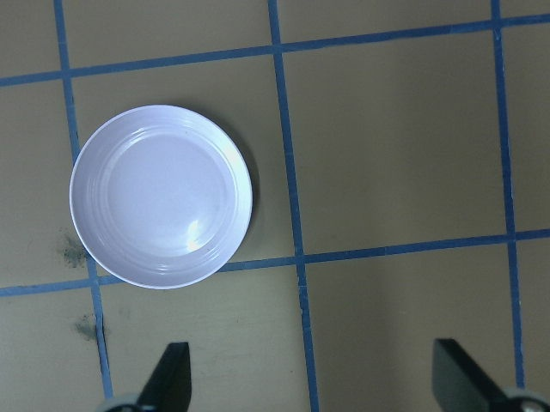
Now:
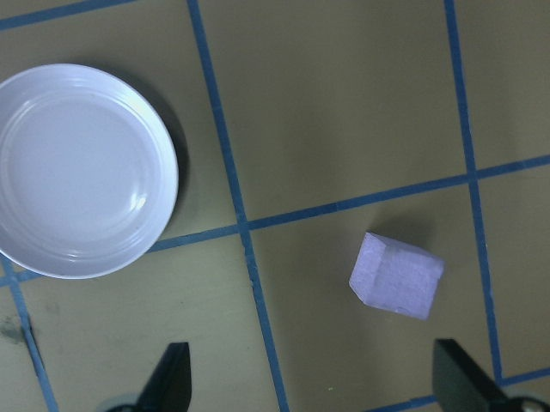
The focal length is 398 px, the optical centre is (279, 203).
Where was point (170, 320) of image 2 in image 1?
[224, 336]
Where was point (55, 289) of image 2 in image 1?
[129, 295]
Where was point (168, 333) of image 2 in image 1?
[222, 348]
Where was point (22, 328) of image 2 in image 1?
[96, 326]
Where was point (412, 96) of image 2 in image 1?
[462, 161]
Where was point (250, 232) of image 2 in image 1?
[305, 264]
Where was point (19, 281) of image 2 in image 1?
[100, 284]
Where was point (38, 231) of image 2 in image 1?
[124, 243]
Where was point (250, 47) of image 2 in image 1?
[324, 106]
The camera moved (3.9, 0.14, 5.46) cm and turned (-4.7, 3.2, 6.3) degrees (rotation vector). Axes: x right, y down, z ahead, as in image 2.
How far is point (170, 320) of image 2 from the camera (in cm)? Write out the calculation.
Same point in image 1: (224, 336)
Lens distortion: small
Without the rotation = (224, 336) rotated by (4.7, -3.2, -6.3) degrees = (216, 308)
Disparity in x = 216 - 170 = 46 px
Pixels from centre = 216 - 279 = -63 px
Depth = (focal length * move right - pixels from centre * move ahead) / disparity = (398 * 3.9 - (-63) * 5.46) / 46 = (1552.2 - (-343.98)) / 46 = 1896.18 / 46 = 41.2 cm
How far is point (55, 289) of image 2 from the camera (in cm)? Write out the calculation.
Same point in image 1: (129, 295)
Lens distortion: small
Without the rotation = (129, 295) rotated by (4.7, -3.2, -6.3) degrees = (115, 280)
Disparity in x = 115 - 55 = 60 px
Pixels from centre = 115 - 279 = -164 px
Depth = (focal length * move right - pixels from centre * move ahead) / disparity = (398 * 3.9 - (-164) * 5.46) / 60 = (1552.2 - (-895.44)) / 60 = 2447.64 / 60 = 40.8 cm
